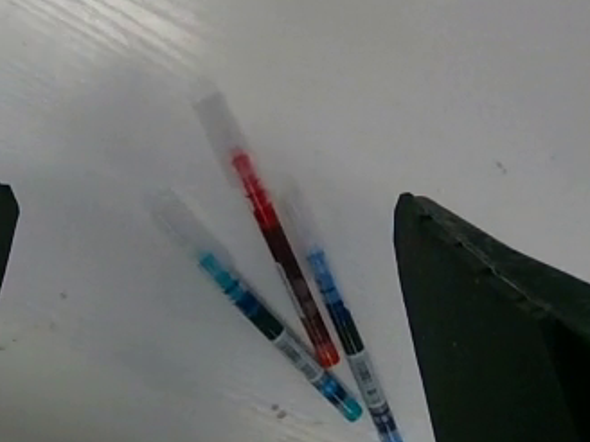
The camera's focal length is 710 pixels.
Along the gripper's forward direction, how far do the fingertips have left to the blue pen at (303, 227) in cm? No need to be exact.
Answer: 9 cm.
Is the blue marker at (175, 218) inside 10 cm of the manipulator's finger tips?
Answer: No.
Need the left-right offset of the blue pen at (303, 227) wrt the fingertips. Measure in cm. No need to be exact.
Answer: Right 4 cm.
